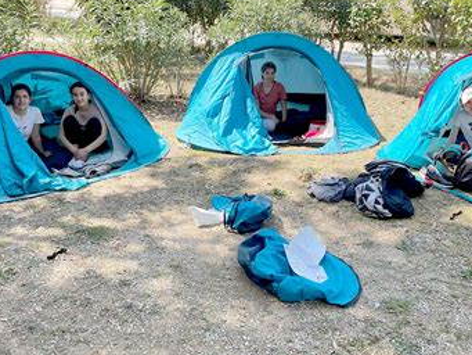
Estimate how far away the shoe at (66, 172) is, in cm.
516.4
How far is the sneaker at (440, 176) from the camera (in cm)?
512.9
